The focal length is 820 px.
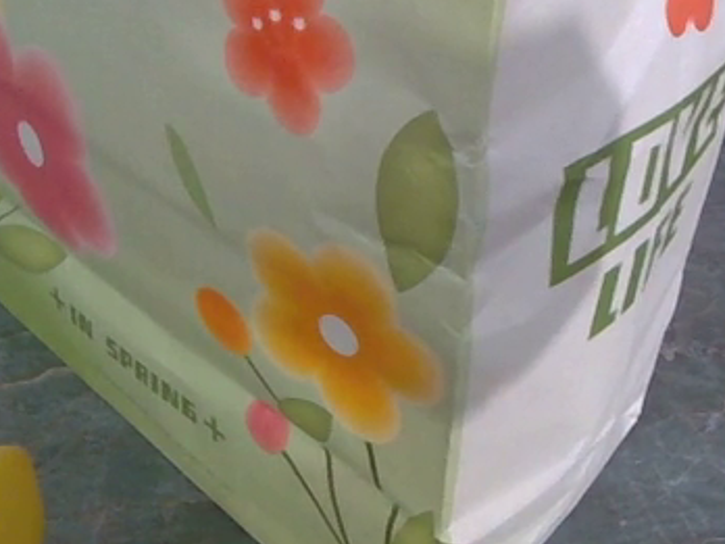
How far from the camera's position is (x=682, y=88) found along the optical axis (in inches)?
5.64

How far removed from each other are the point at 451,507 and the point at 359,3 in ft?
0.31

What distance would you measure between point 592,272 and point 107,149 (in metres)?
0.11

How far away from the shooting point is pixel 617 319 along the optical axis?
164mm

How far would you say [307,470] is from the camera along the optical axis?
0.612 feet

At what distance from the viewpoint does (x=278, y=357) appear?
0.561 ft

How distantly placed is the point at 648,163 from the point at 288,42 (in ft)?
0.22

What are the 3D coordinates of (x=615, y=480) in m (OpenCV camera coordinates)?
(0.075, 0.061, 0.246)

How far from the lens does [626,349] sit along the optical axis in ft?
0.60

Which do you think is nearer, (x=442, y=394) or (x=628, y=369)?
(x=442, y=394)

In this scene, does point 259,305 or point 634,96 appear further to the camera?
point 259,305

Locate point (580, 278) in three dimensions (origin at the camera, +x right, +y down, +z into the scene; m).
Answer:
(0.039, 0.001, 0.144)

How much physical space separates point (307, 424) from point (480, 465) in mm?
39

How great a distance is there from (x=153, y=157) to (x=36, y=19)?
1.66 inches

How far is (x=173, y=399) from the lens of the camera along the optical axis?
0.22m

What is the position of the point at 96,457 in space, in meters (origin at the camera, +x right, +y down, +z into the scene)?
(-0.077, 0.053, 0.249)

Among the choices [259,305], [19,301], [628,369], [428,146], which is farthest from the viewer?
[19,301]

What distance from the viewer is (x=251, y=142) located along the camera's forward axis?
0.464 feet

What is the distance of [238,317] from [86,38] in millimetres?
65

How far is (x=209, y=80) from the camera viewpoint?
5.55 inches

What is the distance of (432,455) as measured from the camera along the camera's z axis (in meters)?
0.15

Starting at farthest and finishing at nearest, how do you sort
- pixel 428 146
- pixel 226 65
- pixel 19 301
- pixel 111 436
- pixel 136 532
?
pixel 19 301 > pixel 111 436 > pixel 136 532 > pixel 226 65 > pixel 428 146

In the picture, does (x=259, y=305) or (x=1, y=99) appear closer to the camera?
(x=259, y=305)
